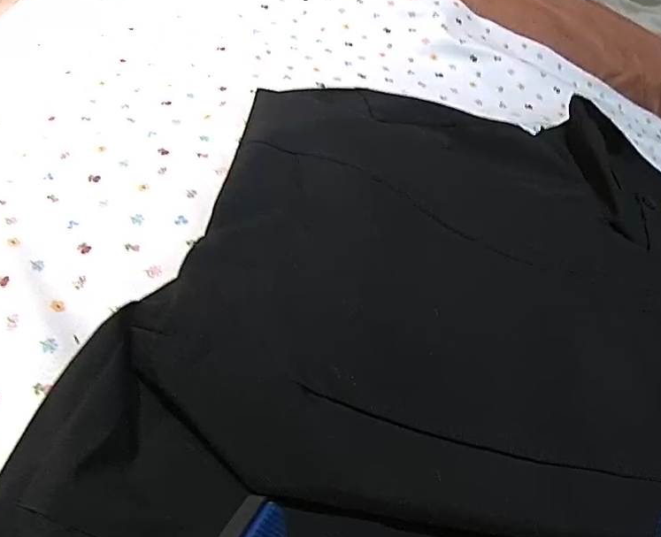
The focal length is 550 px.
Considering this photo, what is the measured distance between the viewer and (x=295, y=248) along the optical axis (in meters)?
0.23

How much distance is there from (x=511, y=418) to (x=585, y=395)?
4.4 centimetres

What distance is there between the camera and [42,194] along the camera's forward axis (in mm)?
245

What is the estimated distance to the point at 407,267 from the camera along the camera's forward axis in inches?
9.47

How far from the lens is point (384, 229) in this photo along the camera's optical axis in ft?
0.83

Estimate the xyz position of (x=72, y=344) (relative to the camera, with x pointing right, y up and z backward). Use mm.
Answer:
(-101, -24, -192)

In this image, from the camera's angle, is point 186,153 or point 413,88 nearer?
point 186,153

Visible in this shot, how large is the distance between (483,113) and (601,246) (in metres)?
0.17

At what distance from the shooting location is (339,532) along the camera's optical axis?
15.7 cm

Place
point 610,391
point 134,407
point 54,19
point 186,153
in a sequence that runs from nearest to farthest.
1. point 134,407
2. point 610,391
3. point 186,153
4. point 54,19

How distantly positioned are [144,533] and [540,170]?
0.31 meters

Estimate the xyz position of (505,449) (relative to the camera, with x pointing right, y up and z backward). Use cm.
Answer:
(6.4, -6.7, -18.6)

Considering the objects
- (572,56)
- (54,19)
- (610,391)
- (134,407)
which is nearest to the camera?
(134,407)

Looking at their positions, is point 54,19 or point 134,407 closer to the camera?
point 134,407

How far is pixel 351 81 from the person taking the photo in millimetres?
393

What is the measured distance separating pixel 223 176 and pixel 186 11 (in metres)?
0.21

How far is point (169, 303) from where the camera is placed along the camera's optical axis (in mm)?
195

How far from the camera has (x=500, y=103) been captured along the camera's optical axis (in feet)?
1.40

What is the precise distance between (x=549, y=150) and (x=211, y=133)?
0.23 m

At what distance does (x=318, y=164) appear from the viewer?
278 mm

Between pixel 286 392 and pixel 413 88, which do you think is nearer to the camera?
pixel 286 392

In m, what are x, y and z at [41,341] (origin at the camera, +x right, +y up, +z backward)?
(-0.113, -0.022, -0.189)

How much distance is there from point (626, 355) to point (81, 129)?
1.050 ft
